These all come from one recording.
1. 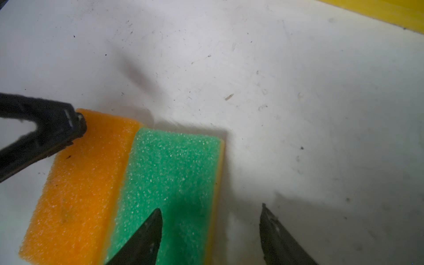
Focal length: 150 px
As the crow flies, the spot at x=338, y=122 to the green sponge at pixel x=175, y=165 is 12cm.
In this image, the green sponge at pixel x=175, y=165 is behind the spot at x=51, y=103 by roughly 4cm.
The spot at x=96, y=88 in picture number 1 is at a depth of 16cm.
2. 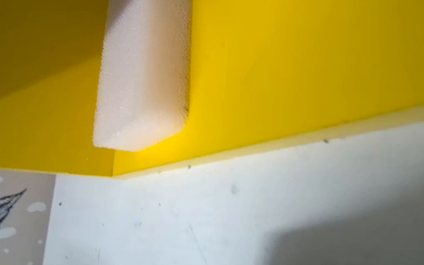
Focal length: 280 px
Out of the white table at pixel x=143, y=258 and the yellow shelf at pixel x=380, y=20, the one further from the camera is the white table.
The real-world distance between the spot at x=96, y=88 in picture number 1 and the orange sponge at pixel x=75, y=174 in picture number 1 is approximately 9cm.
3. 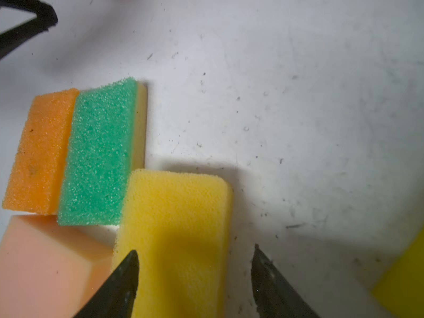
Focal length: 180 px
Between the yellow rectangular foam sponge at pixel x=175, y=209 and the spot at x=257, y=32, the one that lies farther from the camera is the spot at x=257, y=32.
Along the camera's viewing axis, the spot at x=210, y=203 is 10cm out.
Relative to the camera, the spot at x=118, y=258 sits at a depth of 11cm.
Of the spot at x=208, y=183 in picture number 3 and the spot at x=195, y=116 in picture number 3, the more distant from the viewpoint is the spot at x=195, y=116 in picture number 3.
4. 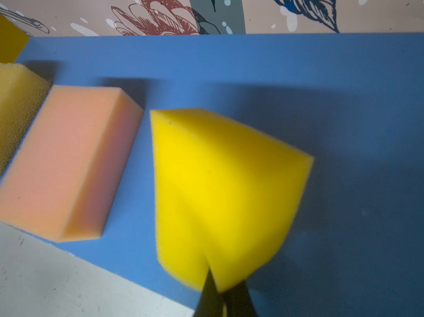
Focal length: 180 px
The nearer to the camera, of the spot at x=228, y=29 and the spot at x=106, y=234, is the spot at x=106, y=234.
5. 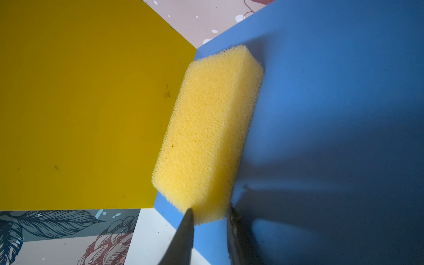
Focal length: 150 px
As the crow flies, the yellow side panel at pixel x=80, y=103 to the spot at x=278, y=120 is 16cm.
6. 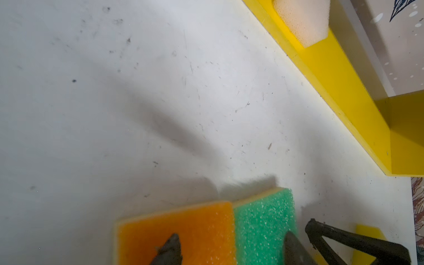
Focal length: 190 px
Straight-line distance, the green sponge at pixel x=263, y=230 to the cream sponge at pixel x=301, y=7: 21cm.
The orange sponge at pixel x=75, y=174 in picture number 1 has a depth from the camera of 12cm.
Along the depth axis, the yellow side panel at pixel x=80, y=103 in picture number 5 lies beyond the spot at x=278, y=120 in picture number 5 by 3cm.
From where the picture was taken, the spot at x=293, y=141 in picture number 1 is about 11cm away.
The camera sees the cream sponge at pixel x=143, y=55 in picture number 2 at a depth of 14cm.
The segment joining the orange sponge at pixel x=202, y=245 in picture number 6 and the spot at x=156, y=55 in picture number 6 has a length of 12cm.
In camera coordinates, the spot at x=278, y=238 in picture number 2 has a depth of 10cm.
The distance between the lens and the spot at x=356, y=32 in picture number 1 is 12cm.
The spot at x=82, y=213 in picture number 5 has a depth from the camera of 44cm.
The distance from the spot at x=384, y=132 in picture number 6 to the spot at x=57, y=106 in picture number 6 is 55cm.
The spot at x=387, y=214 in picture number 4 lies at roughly 9cm from the camera.
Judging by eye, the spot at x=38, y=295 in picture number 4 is 30cm from the camera.
